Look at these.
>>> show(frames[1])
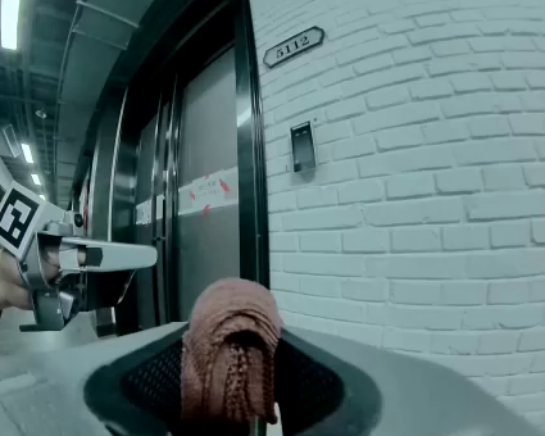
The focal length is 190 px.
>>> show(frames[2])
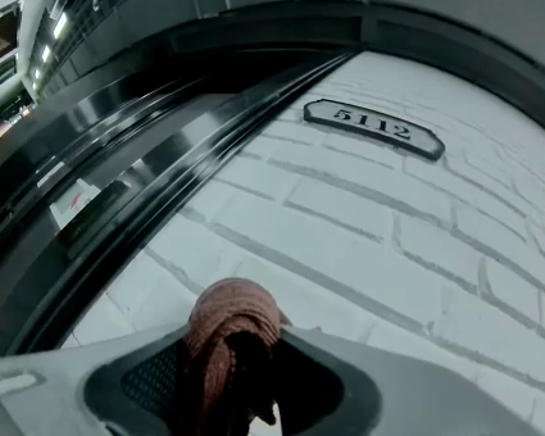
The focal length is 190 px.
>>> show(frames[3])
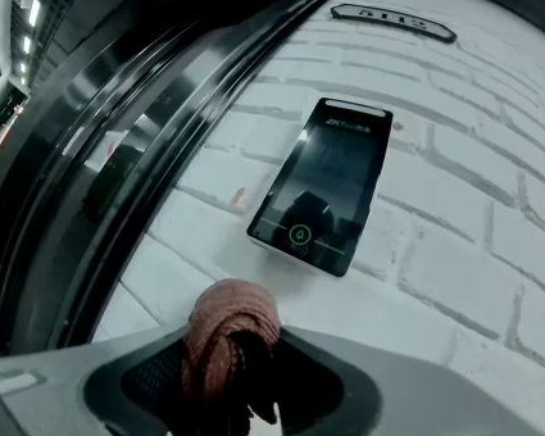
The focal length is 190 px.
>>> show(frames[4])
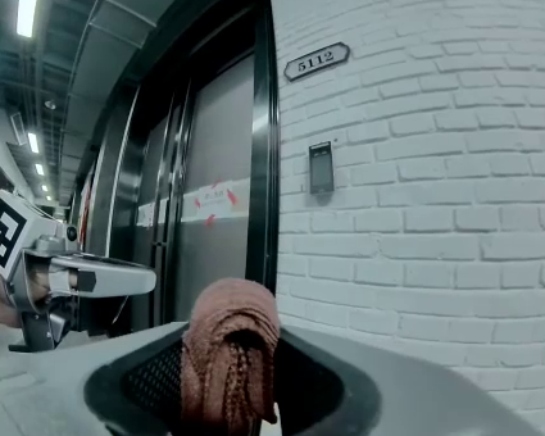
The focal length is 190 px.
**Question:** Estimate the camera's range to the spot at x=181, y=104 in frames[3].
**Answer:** 0.19 m

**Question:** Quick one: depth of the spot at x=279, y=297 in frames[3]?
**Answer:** 0.14 m

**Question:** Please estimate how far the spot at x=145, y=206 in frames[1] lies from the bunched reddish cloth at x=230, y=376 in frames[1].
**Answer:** 1.97 m

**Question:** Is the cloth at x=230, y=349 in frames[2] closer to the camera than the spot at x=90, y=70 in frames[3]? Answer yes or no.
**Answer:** Yes

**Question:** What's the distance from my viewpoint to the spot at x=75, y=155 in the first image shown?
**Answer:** 2.85 m

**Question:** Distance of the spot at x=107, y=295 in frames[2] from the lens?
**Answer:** 0.15 m

